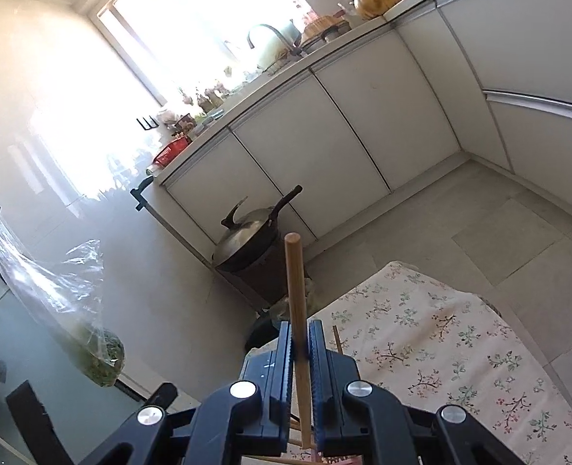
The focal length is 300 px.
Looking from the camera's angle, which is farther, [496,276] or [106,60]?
[106,60]

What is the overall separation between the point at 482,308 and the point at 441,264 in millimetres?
521

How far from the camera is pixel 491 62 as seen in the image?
0.571m

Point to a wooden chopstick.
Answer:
(296,286)

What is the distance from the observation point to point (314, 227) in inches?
53.46

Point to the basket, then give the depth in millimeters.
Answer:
(335, 463), 270 millimeters

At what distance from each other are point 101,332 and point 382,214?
1233 millimetres

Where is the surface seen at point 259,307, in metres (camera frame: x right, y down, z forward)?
(-0.119, 0.327, 1.291)

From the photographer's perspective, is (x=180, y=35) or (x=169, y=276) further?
(x=180, y=35)

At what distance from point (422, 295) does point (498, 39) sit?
64.9 centimetres

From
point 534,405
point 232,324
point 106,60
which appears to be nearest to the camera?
point 534,405

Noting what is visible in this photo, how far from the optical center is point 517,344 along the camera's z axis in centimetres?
31.3

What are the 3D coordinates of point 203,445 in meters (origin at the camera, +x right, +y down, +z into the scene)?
(-0.019, 0.045, 0.051)

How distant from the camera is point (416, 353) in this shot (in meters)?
0.430

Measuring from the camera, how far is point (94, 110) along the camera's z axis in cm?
105.7

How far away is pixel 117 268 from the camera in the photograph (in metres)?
0.786

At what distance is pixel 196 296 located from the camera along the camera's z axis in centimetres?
105.2

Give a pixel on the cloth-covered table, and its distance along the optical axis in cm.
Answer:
[477,374], 32.6 cm

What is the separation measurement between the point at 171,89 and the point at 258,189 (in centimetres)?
103.3

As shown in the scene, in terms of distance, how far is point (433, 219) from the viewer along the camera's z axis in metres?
1.094
